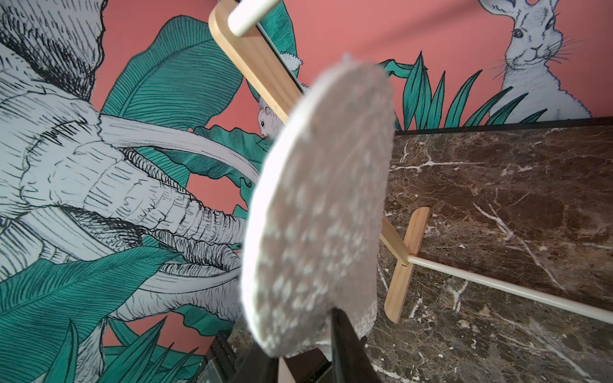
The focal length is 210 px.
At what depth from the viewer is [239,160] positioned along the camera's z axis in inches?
24.59

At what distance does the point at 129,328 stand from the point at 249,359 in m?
0.640

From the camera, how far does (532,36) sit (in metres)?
0.342

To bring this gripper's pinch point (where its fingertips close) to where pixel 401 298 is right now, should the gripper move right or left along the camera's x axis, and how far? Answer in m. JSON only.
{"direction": "right", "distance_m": 0.181}

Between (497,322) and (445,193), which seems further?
(445,193)

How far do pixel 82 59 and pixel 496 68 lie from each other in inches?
30.31

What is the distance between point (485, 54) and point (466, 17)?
0.245 feet

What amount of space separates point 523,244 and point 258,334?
465mm

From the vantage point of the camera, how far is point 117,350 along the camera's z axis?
497mm

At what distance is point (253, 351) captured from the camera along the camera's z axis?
68 mm

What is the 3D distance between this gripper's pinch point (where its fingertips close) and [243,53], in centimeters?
16.4

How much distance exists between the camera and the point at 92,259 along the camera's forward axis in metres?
0.444

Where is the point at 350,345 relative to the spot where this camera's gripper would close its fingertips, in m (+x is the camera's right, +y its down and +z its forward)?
(0.015, -0.005, -0.025)

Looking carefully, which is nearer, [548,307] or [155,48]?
[548,307]

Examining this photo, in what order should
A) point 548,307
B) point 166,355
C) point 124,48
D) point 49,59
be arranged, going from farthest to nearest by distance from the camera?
point 166,355, point 124,48, point 49,59, point 548,307

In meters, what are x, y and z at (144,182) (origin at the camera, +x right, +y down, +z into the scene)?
(-0.357, -0.030, 0.482)

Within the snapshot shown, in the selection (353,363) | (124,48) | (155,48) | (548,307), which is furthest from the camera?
(155,48)

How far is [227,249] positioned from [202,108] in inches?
14.42

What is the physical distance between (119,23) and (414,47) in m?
0.590

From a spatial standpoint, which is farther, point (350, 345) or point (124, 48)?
point (124, 48)

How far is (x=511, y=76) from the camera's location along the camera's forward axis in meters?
0.398

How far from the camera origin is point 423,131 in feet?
1.886

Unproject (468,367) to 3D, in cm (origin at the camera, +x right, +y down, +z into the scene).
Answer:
(24.3, 23.4, 31.5)

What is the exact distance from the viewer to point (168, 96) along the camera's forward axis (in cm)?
49.0

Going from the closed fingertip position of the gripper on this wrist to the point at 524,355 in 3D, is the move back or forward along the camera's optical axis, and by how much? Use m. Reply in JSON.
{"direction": "forward", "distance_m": 0.194}

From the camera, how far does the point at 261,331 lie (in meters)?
0.060

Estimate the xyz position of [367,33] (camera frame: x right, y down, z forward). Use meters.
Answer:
(0.140, -0.330, 0.464)
